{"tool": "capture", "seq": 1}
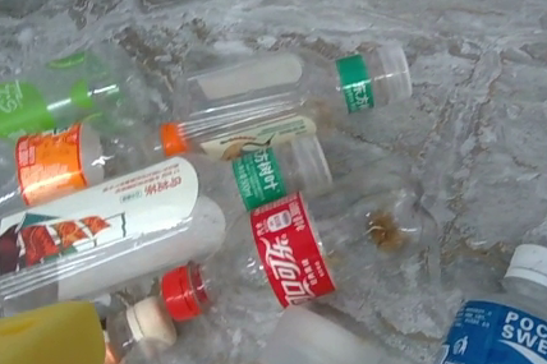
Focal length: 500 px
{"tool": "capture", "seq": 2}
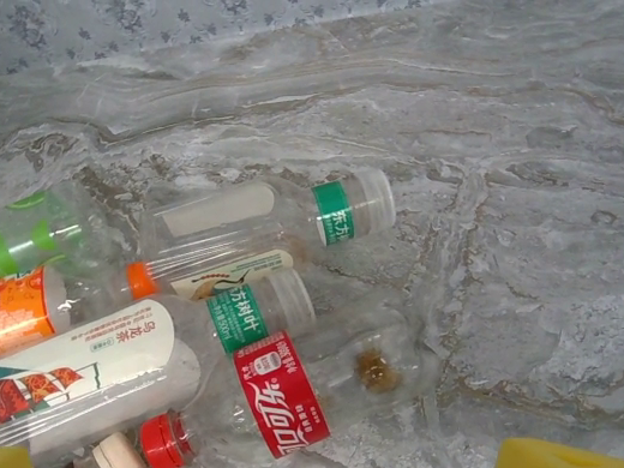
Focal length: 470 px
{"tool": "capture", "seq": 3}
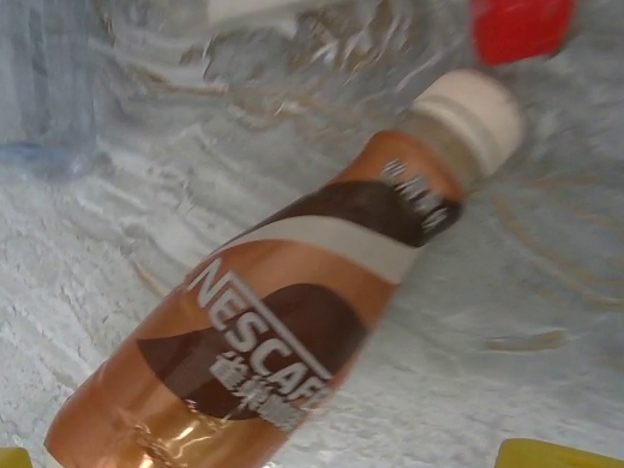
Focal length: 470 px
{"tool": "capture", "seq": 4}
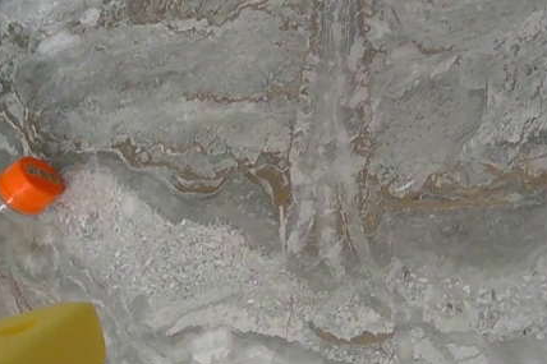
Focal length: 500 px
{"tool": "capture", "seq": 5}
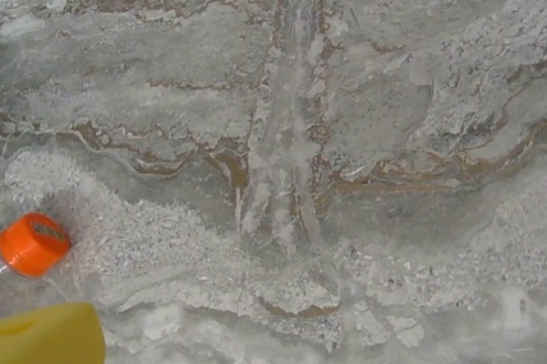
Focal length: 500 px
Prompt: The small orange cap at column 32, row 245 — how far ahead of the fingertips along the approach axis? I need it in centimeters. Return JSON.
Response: {"value_cm": 13.3}

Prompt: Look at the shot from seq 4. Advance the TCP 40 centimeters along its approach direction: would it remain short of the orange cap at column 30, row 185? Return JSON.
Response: {"value": false}

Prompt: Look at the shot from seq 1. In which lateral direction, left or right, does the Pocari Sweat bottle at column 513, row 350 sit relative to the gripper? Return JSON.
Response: {"value": "right"}

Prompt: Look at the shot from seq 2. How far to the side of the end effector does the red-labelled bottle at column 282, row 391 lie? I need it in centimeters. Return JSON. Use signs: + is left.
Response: {"left_cm": -1.0}

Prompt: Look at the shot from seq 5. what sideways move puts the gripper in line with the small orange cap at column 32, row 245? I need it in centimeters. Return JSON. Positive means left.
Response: {"left_cm": 15.6}

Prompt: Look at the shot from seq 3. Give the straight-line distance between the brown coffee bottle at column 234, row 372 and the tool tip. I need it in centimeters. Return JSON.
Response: {"value_cm": 2.9}

